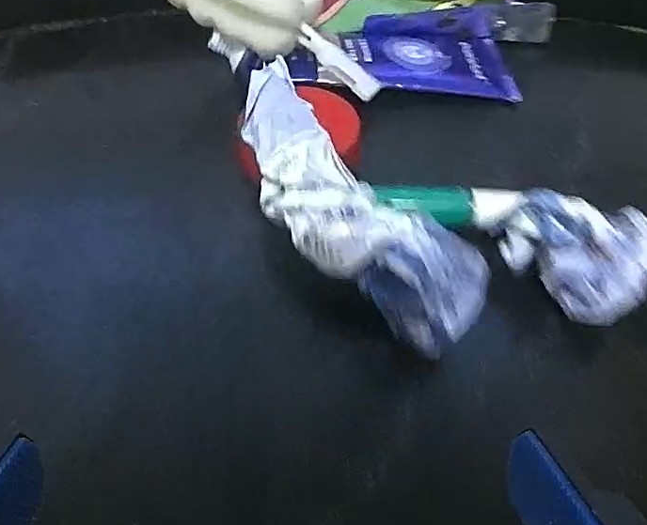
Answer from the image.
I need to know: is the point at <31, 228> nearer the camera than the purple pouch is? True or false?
true

